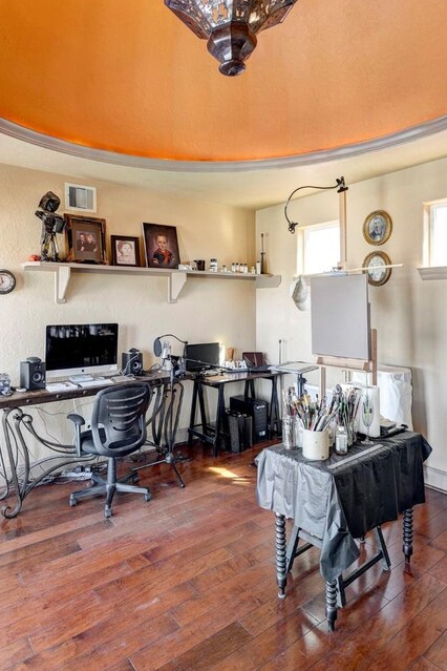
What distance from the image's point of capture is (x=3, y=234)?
3520 mm

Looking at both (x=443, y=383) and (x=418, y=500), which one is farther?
(x=443, y=383)

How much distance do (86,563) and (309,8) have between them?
4.14 m

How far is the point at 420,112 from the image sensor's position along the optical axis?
3056 millimetres

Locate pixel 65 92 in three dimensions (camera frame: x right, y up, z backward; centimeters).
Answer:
(-127, 196, -300)

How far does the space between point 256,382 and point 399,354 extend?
6.90 ft

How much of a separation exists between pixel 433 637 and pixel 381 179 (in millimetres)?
3607

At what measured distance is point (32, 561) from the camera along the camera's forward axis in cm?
272

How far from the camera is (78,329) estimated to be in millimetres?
3946

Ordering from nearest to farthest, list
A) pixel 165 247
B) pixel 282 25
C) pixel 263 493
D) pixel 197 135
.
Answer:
pixel 263 493
pixel 282 25
pixel 197 135
pixel 165 247

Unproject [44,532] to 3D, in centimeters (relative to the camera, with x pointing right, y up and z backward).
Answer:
(-132, -142, -304)

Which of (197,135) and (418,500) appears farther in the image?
(197,135)

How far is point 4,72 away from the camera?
269 centimetres

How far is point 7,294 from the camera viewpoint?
11.8ft

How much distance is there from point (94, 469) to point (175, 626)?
206cm

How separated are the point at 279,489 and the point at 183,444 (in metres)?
2.69

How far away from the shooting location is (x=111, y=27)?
9.01ft

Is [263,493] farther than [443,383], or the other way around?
[443,383]

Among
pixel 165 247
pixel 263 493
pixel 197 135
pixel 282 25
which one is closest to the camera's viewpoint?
pixel 263 493

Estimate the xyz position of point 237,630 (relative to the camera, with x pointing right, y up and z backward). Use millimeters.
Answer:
(66, -1480, -2195)

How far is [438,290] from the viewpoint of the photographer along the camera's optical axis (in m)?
3.65

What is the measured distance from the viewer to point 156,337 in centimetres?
460

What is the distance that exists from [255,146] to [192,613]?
365 cm
